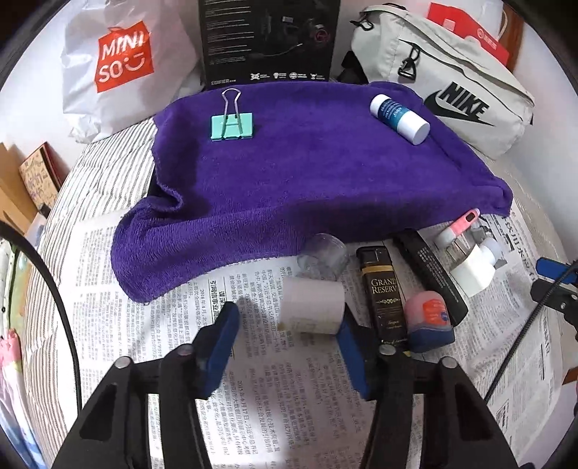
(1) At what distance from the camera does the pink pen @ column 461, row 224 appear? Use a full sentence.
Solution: The depth of the pink pen @ column 461, row 224 is 14.5 centimeters.
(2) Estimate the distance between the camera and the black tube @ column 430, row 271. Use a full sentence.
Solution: From where the picture was taken, the black tube @ column 430, row 271 is about 12.8 centimeters away.
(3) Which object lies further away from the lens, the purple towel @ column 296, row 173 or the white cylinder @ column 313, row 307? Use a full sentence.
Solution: Of the purple towel @ column 296, row 173 and the white cylinder @ column 313, row 307, the one farther from the camera is the purple towel.
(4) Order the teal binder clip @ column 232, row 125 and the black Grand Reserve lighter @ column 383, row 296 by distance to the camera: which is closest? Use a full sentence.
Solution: Out of the teal binder clip @ column 232, row 125 and the black Grand Reserve lighter @ column 383, row 296, closest to the camera is the black Grand Reserve lighter.
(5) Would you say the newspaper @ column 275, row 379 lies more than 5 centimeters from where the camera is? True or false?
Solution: True.
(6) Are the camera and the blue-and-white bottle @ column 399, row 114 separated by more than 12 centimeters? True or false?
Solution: True.
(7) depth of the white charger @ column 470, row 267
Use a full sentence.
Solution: In this image, the depth of the white charger @ column 470, row 267 is roughly 11.7 centimeters.
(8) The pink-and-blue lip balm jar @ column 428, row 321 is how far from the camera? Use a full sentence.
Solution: The pink-and-blue lip balm jar @ column 428, row 321 is at a depth of 10.0 centimeters.
